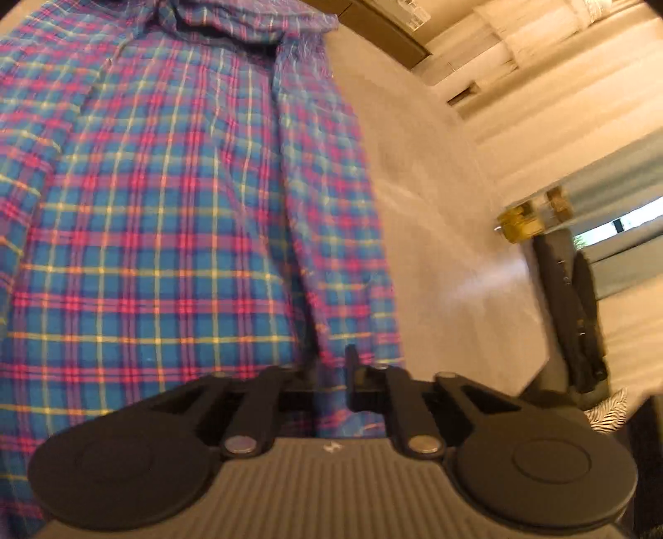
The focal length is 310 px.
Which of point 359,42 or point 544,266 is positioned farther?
point 544,266

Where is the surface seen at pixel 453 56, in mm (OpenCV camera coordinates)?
(709, -1321, 1346)

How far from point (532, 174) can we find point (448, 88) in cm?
72.7

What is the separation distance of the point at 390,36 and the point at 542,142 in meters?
1.017

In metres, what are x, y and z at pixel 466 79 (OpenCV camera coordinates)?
(0.811, -1.218, 1.440)

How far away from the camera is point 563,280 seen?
1.079 m

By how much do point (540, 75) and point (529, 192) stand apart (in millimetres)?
785

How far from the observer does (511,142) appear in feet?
4.694

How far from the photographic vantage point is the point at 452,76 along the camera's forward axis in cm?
141.9

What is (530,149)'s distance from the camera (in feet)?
4.428

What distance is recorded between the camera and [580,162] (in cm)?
115.9

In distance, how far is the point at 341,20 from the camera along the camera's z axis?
3.614 feet

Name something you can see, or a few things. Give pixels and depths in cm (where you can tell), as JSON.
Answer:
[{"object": "shirt", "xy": [338, 207]}, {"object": "dark chair", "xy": [571, 314], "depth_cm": 105.5}]

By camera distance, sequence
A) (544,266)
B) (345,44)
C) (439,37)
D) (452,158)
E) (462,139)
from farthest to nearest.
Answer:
(439,37) → (544,266) → (462,139) → (452,158) → (345,44)

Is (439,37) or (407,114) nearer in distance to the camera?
(407,114)

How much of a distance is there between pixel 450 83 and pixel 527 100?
1.607ft

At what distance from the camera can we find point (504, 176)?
1.482 m

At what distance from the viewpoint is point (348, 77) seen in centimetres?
29.1
